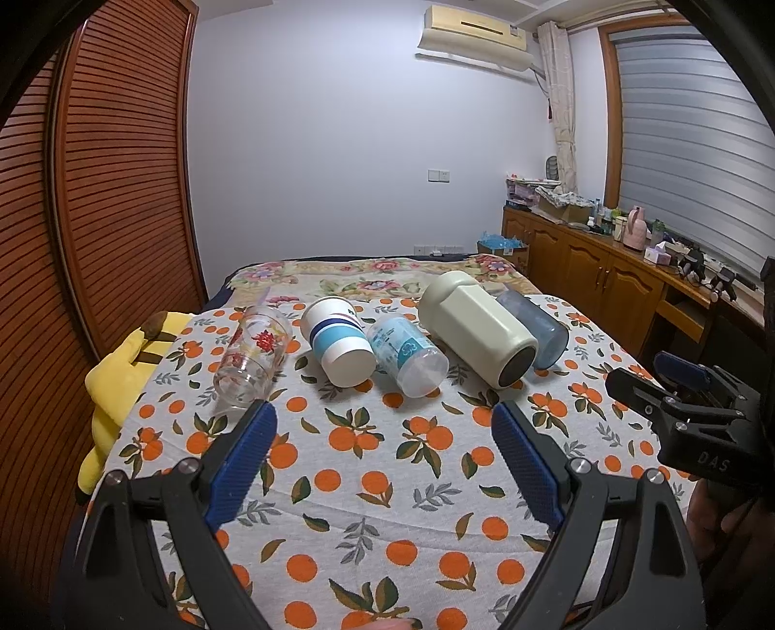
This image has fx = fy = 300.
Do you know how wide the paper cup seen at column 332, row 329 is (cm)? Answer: The paper cup seen at column 332, row 329 is approximately 6 cm in width.
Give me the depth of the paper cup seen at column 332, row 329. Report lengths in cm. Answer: The distance from the camera to the paper cup seen at column 332, row 329 is 30 cm.
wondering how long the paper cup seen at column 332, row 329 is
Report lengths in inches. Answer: End to end, the paper cup seen at column 332, row 329 spans about 4 in.
